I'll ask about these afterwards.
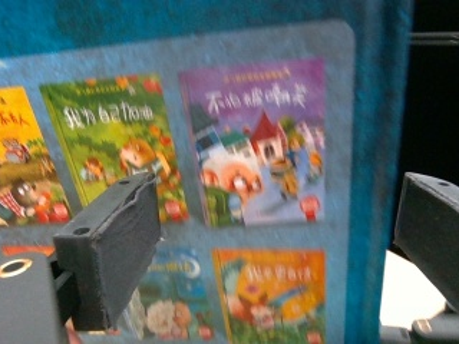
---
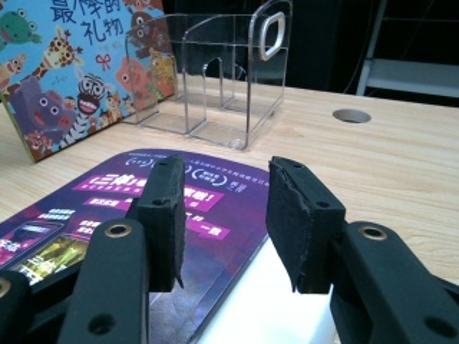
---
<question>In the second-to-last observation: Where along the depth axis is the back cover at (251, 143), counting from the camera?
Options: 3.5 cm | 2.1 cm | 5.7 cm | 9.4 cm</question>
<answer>9.4 cm</answer>
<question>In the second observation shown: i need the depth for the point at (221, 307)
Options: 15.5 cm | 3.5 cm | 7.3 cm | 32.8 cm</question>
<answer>15.5 cm</answer>
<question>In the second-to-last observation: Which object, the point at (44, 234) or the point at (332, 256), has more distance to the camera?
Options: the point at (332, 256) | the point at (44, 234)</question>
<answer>the point at (44, 234)</answer>
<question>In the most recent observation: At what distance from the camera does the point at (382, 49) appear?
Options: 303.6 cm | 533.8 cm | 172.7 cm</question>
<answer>172.7 cm</answer>
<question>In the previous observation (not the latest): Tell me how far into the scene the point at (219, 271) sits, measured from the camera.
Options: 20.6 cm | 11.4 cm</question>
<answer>11.4 cm</answer>
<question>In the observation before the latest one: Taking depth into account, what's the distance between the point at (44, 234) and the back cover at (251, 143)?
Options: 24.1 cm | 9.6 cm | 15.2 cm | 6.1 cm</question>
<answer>9.6 cm</answer>
